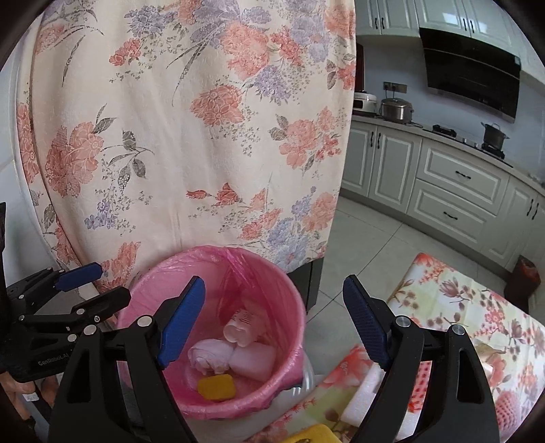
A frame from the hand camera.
**Question:** If I drew a straight line from the floral cloth near (x=190, y=136) to the spot at pixel (x=358, y=347), how long would it be?
**Answer:** approximately 394 millimetres

**Question:** If I drew a straight line from the spot at pixel (x=283, y=104) to the spot at pixel (x=306, y=397), how long would it be?
**Answer:** approximately 478 millimetres

**Question:** If I drew a straight line from the spot at pixel (x=349, y=225) to the spot at pixel (x=189, y=235), how long would it be?
**Answer:** approximately 1415 millimetres

**Question:** If I drew a straight line from the spot at pixel (x=209, y=92) to the spot at pixel (x=413, y=252), how long would it be?
**Answer:** approximately 1522 millimetres

**Question:** How far does the spot at pixel (x=209, y=92) lie from the point of view of this shot?
**Answer:** approximately 260 millimetres

**Question:** For this image, determine the depth of the floral cloth near (x=190, y=136).
**Answer:** approximately 284 millimetres

